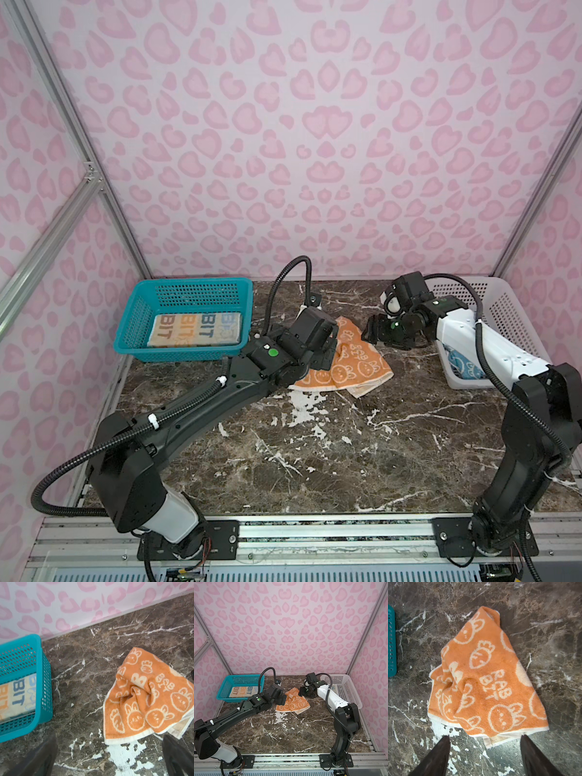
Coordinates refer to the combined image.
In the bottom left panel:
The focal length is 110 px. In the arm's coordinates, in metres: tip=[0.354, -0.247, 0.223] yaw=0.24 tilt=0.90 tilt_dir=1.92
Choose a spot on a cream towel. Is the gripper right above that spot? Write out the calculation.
Cream towel: pixel (3, 701)
Spot straight below the gripper: (118, 735)
Error right in the image ~ -0.372 m
Error up in the image ~ 0.095 m
Image right, in the arm's axes = (cos(yaw), sin(yaw)) = (cos(0.24), sin(0.24)) = (0.971, 0.238)
Image up, in the arm's axes = (-sin(yaw), cos(yaw)) = (-0.238, 0.971)
Move = error right * image right + error up * image up = -0.372 * (0.971, 0.238) + 0.095 * (-0.238, 0.971) = (-0.384, 0.004) m
Goal = tip + move = (0.354, -0.247) + (-0.384, 0.004) = (-0.030, -0.243) m
Distance to move = sqrt((-0.384)**2 + 0.004**2) = 0.384 m
Lined up (within 0.02 m)? 0.384 >= 0.02, so no
